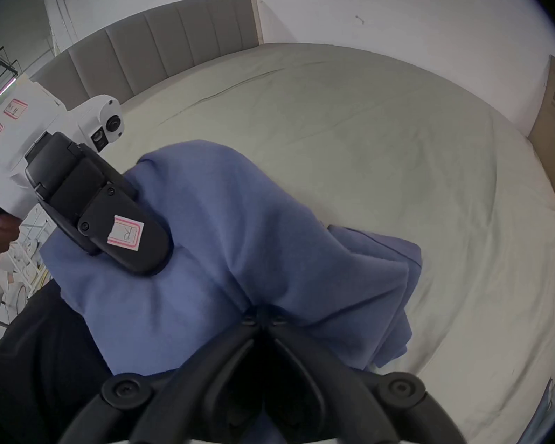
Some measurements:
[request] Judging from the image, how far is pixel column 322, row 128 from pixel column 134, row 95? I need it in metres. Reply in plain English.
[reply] In the real scene, pixel column 322, row 128 and pixel column 134, row 95 are separated by 0.790 m, point to point.
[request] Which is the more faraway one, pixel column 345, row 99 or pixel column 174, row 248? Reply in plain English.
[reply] Of pixel column 345, row 99 and pixel column 174, row 248, the more remote from the camera is pixel column 345, row 99.
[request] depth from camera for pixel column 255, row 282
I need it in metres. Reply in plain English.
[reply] The camera is separated from pixel column 255, row 282 by 0.102 m.
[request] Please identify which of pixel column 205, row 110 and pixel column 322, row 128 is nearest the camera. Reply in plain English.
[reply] Between pixel column 322, row 128 and pixel column 205, row 110, the nearer to the camera turns out to be pixel column 322, row 128.
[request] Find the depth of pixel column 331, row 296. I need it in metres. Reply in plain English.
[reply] In camera coordinates, pixel column 331, row 296 has a depth of 0.096 m.
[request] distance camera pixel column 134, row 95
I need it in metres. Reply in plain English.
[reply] From where the picture was taken, pixel column 134, row 95 is about 0.542 m away.
